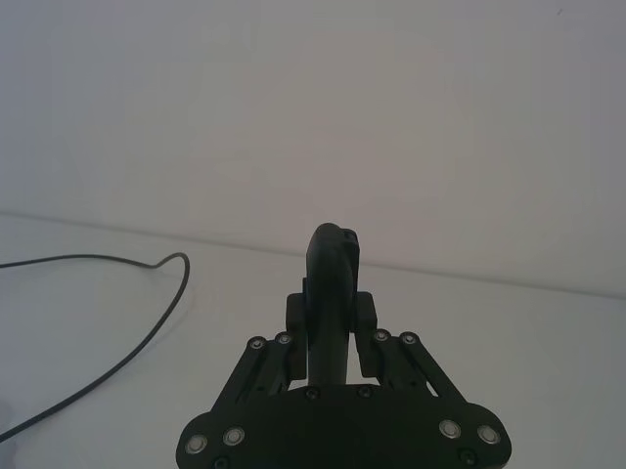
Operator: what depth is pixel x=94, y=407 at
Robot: 29.5 cm.
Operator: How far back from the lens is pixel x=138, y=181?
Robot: 56.0 cm.
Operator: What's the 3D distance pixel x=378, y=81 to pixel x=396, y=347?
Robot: 35.4 cm.
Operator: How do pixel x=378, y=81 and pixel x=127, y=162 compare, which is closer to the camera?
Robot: Pixel x=378, y=81.
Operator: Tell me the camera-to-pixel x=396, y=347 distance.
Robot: 14.6 cm.
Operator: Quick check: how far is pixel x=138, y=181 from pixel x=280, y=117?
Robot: 24.3 cm.
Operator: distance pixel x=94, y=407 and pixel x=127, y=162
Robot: 36.3 cm.
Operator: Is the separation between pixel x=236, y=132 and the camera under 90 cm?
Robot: Yes.
